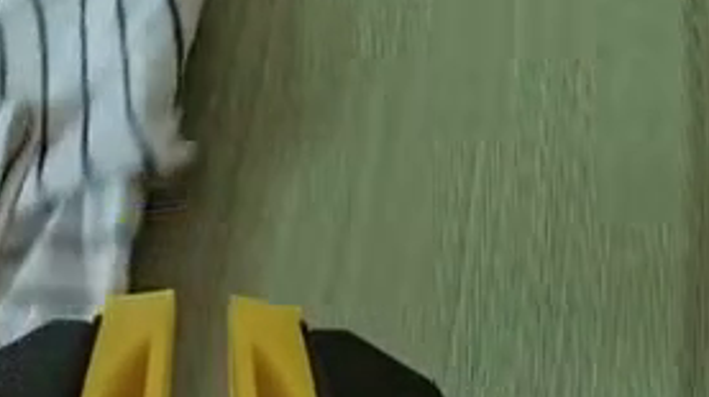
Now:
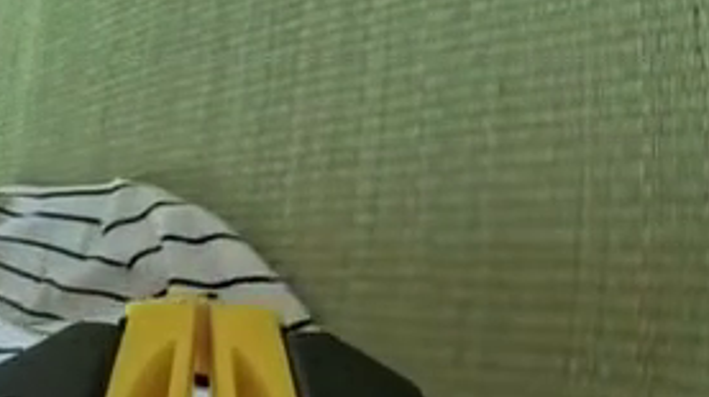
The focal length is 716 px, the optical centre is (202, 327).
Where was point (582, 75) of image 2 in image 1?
[482, 106]
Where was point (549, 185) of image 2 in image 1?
[435, 212]
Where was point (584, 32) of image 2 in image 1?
[489, 64]
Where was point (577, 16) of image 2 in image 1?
[483, 48]
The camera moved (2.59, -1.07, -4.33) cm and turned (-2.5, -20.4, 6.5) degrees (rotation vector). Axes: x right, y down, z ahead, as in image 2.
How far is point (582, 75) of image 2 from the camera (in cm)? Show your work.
Same point in image 1: (482, 106)
Lens distortion: too large to triangulate
Depth by eye ~ 22.1 cm
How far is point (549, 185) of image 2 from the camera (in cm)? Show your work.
Same point in image 1: (435, 212)
Lens distortion: too large to triangulate
Depth by eye ~ 22.9 cm
